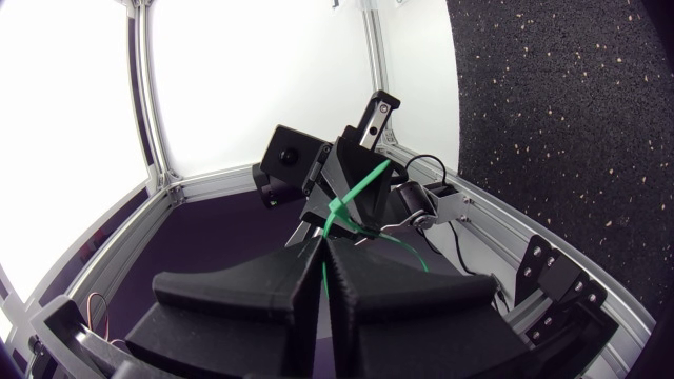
Measured from the camera, pixel (357, 103) is 74 centimetres away.
Pixel (143, 79) has a depth from the camera of 55 centimetres.
The z-distance from the camera to pixel (314, 253) is 8 centimetres.
The image puts pixel (220, 85) at a depth of 65 centimetres.
The real-world distance between pixel (437, 138) and pixel (404, 106) is approximately 17 centimetres.
The range from the camera to pixel (404, 106) is 63 centimetres.
